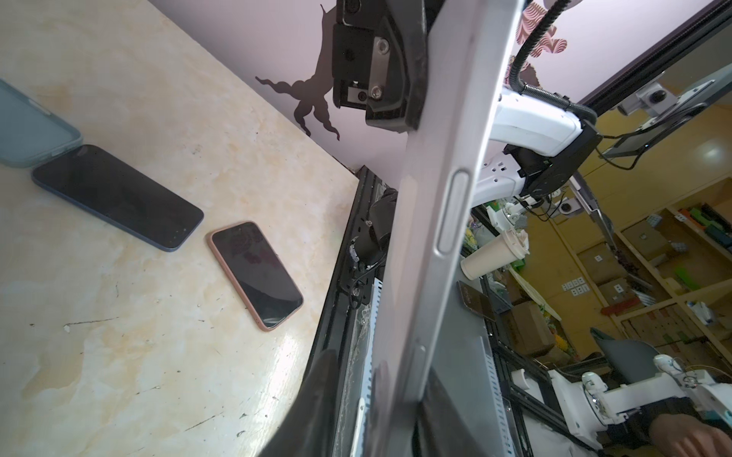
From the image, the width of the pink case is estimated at 2.9 inches.
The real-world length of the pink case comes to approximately 6.0 inches.
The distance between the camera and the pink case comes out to 13.3 inches.
